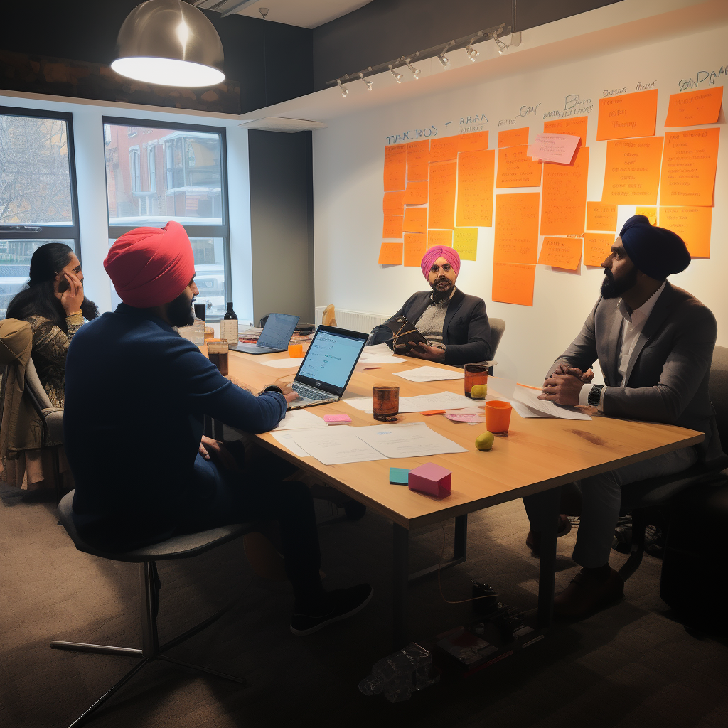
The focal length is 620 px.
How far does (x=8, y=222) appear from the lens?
15.7 feet

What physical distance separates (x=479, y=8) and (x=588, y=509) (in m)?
3.29

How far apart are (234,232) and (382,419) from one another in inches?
163

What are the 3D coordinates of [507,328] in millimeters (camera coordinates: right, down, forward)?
(926, -232, 4012)

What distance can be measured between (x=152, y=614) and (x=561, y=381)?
150 centimetres

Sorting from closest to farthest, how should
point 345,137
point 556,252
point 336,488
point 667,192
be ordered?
point 336,488
point 667,192
point 556,252
point 345,137

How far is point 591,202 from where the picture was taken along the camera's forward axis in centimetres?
341

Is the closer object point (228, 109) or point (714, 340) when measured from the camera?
point (714, 340)

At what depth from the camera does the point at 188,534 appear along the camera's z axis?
5.47 ft

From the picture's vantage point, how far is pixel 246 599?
2.26 meters

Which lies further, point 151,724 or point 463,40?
point 463,40

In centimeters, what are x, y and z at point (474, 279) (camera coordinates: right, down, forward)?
(75, -57, 420)

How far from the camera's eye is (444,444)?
1.77 m

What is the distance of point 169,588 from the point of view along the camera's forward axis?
7.70 feet

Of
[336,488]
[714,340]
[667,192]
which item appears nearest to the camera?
[336,488]

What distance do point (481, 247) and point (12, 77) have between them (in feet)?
11.1

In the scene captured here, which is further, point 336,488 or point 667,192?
point 667,192

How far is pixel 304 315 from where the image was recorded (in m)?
5.86

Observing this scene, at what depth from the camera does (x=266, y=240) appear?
218 inches

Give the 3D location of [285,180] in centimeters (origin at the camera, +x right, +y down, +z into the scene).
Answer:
(-70, -163, 554)

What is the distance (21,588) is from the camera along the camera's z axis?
7.65 ft

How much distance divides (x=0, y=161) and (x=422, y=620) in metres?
4.63

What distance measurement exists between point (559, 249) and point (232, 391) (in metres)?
2.53
